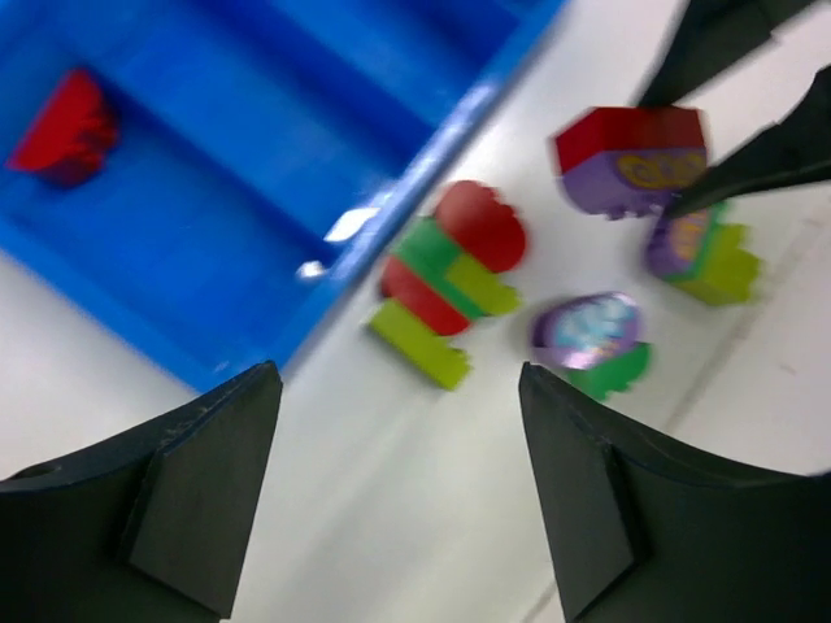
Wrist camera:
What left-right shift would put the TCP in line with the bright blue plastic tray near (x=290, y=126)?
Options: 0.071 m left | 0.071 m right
0.071 m left
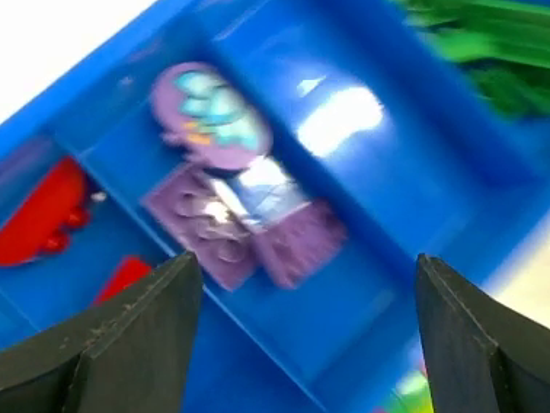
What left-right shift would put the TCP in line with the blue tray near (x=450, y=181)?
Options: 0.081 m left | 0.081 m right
0.081 m right
